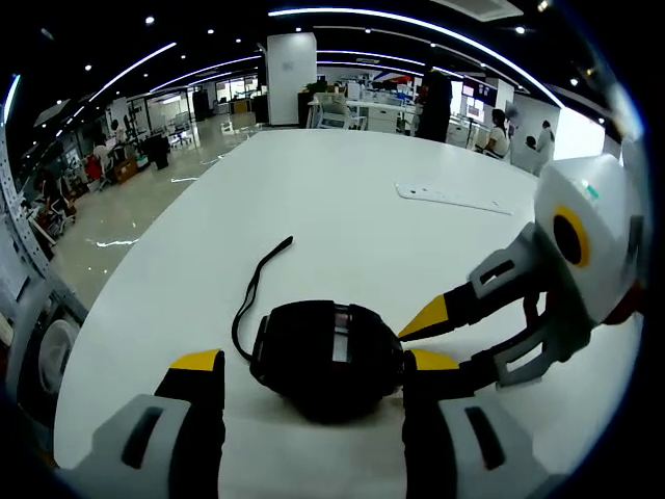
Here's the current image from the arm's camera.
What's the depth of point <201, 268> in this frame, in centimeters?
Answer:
About 23.8cm from the camera.
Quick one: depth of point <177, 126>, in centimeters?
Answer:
384.4cm or so.
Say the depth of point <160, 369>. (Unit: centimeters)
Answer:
Roughly 14.1cm from the viewpoint.
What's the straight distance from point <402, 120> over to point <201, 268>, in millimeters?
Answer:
Estimated: 3593mm.
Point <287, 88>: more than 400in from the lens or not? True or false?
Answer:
false
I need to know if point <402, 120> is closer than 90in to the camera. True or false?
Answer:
false
